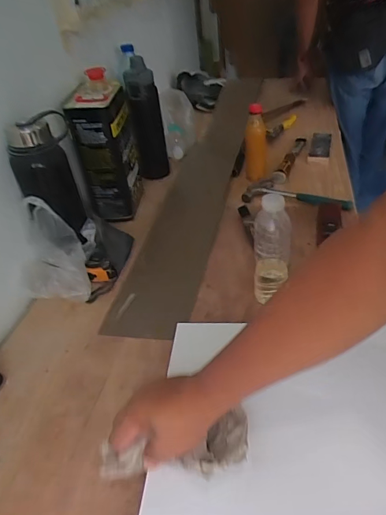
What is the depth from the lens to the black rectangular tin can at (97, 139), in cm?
88.2
